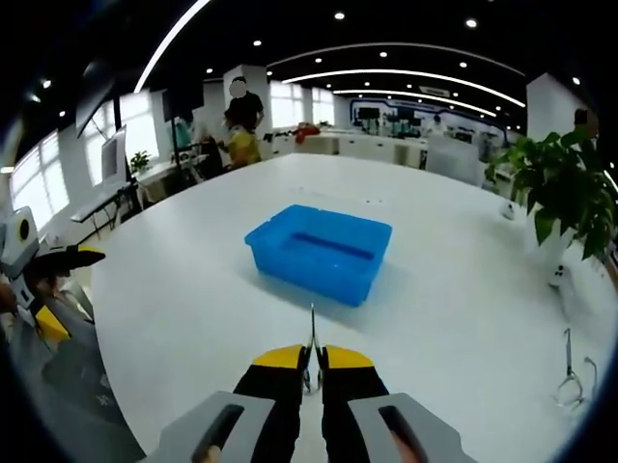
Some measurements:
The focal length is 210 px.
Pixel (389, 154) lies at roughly 227.4 cm from the camera.
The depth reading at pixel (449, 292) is 22.9 cm.
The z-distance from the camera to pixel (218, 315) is 21.6 cm.
